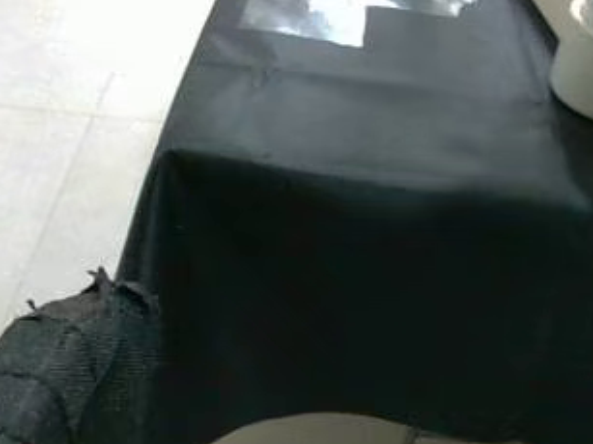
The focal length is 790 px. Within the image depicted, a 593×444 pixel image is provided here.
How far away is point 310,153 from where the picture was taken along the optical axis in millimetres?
301

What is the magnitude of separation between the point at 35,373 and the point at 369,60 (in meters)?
0.296

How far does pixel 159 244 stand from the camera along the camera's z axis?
307 mm

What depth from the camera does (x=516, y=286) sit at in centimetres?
30.0

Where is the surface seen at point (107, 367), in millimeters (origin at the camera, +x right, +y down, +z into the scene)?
(-20, 16, 86)

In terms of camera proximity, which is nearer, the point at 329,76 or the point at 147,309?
the point at 147,309

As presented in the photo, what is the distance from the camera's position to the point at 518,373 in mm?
322

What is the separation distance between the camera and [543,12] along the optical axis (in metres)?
0.392

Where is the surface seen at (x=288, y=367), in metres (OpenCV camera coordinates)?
(-0.003, 0.062, 0.337)

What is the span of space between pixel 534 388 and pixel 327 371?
0.287ft

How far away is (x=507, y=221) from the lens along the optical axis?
0.948 feet

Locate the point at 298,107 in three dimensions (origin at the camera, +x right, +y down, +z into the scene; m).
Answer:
(0.001, -0.047, 0.322)

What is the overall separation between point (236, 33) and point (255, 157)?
0.089m

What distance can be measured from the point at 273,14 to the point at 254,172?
11.3 centimetres

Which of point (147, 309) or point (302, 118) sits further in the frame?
point (302, 118)

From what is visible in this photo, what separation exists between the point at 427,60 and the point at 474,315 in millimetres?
121

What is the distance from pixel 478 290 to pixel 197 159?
0.389ft

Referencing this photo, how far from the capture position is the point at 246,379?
1.119 feet

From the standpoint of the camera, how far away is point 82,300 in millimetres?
95

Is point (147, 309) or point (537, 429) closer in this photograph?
point (147, 309)

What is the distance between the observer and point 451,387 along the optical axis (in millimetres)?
332
